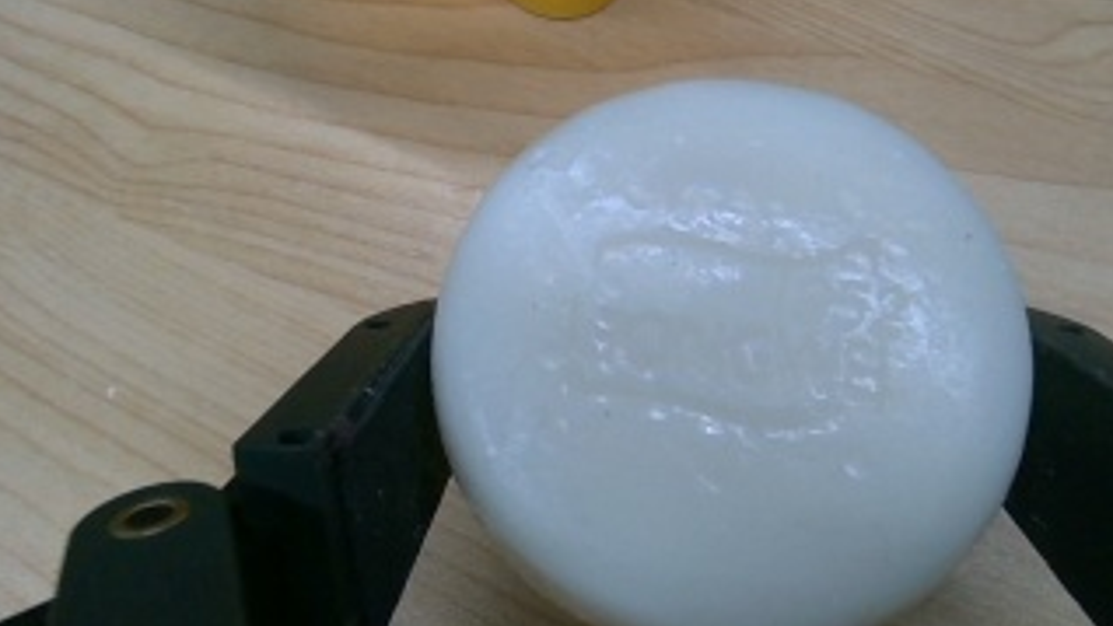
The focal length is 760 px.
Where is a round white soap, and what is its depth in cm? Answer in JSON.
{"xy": [736, 351], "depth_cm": 7.3}
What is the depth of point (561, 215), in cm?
7.7
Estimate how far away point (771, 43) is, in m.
0.153
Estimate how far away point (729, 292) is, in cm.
7.4
